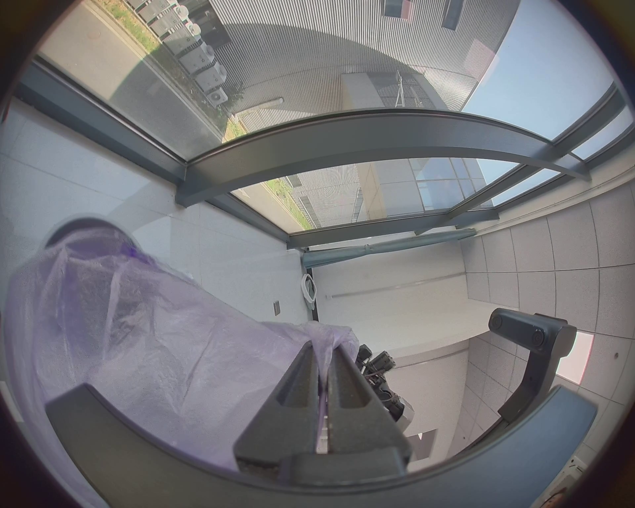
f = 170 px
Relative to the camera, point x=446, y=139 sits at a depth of 0.42 metres.
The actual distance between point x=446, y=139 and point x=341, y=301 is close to 2.80 metres.
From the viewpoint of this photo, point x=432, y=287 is 2.72 metres away.
